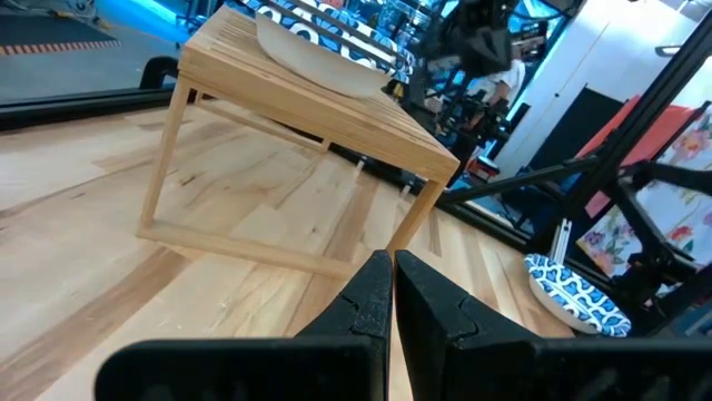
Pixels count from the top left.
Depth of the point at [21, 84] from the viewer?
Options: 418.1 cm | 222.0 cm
222.0 cm
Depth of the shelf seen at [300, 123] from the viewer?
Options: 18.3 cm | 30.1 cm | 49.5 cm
30.1 cm
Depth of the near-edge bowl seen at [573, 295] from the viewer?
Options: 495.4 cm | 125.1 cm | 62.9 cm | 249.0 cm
62.9 cm
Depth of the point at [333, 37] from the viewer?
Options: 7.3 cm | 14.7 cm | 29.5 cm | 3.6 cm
29.5 cm
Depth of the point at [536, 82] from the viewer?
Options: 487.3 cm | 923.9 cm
487.3 cm
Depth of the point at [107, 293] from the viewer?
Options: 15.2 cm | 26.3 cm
26.3 cm
